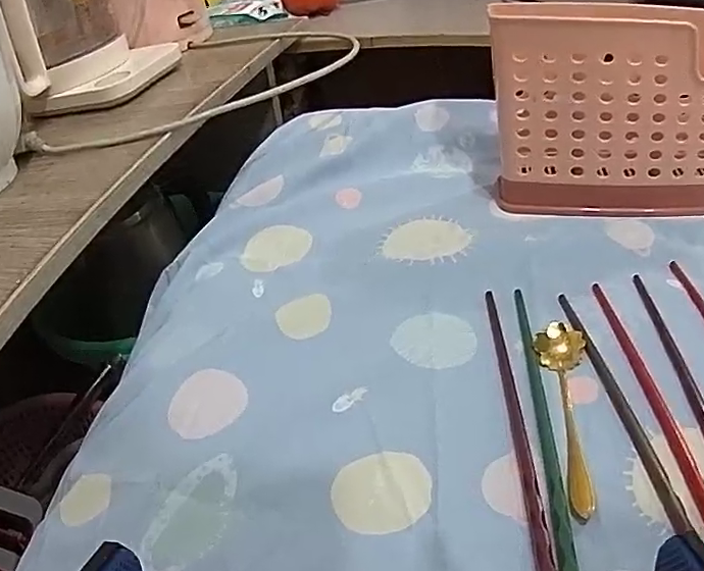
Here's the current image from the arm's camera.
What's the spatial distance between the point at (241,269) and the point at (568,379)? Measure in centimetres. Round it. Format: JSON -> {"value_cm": 24}
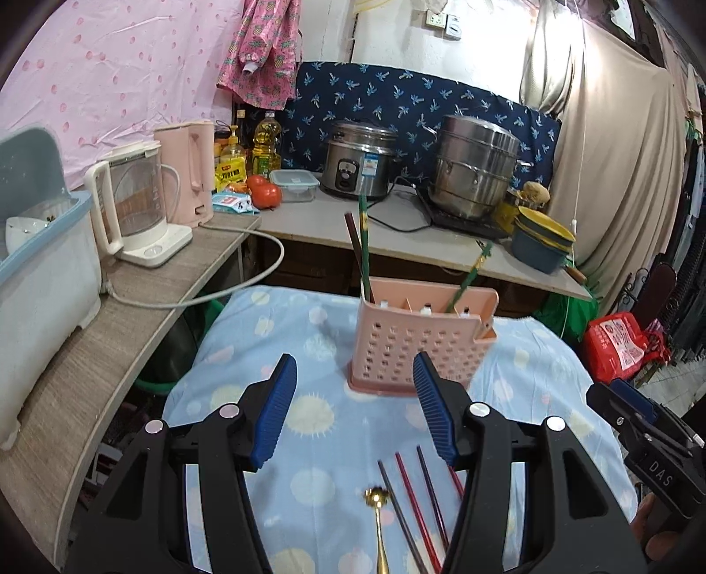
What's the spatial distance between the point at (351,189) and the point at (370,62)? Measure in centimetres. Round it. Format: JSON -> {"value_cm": 67}
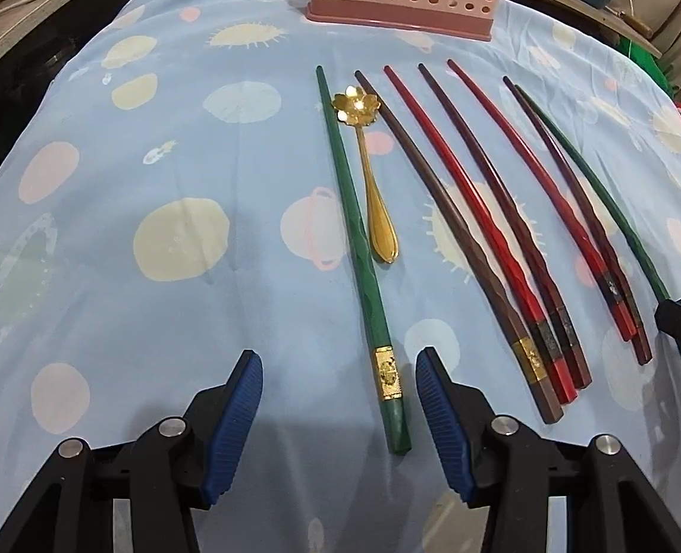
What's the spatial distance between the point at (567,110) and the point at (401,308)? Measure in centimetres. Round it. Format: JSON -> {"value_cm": 24}
